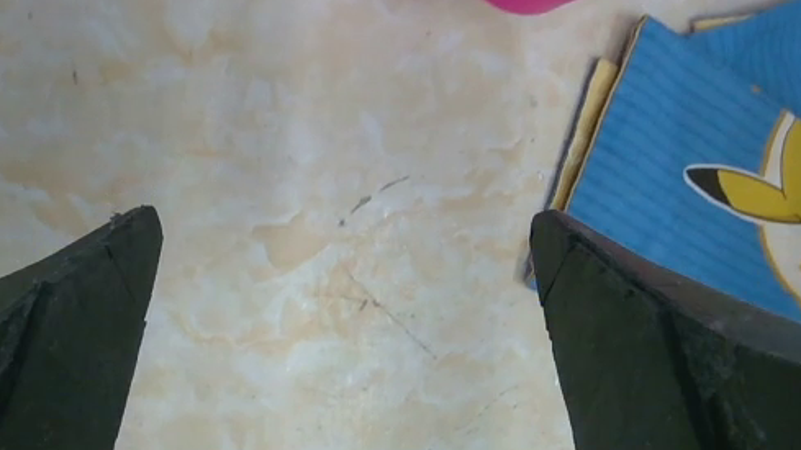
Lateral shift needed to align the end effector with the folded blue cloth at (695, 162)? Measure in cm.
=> About 23.7 centimeters to the right, I think.
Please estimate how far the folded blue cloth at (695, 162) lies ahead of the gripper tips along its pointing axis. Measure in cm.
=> Approximately 19.0 centimeters.
